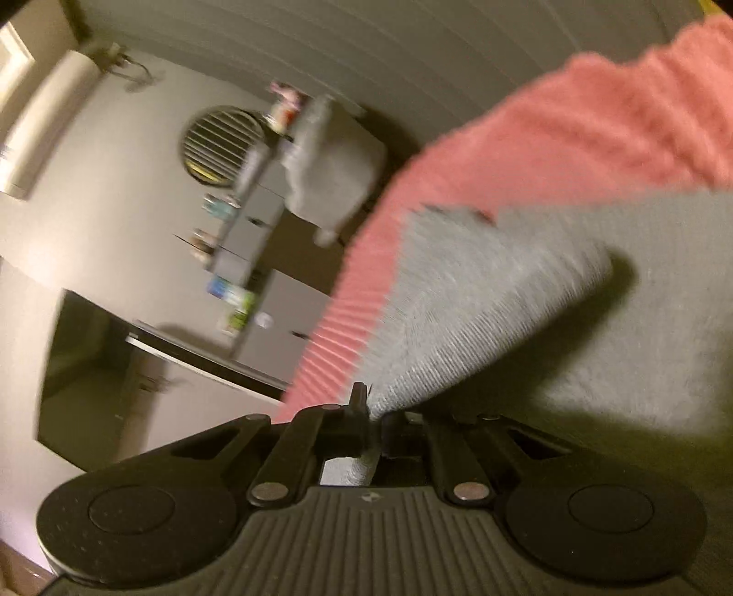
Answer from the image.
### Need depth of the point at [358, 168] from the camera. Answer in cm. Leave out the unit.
112.1

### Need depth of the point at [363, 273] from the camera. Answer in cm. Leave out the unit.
39.4

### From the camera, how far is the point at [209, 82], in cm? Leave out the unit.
135.0

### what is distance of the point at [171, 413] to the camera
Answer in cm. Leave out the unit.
155.6

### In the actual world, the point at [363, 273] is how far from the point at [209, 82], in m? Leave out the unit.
1.729

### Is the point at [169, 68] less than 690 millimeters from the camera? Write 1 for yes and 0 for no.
0

